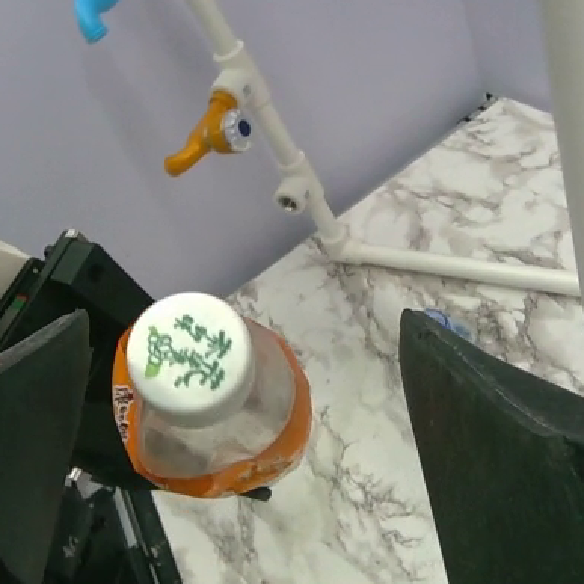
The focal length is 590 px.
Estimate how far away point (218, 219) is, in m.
0.81
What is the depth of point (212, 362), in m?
0.14
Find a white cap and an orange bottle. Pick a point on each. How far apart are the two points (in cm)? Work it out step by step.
White cap: pixel (189, 346), depth ~ 13.8 cm
Orange bottle: pixel (212, 396), depth ~ 13.3 cm
Difference across the image ~ 1.2 cm
Depth difference = 13.8 - 13.3 = 0.5 cm
Total distance = sqrt(difference across the image**2 + depth difference**2) = sqrt(1.2**2 + 0.5**2) = 1.3 cm
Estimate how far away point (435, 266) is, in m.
0.69
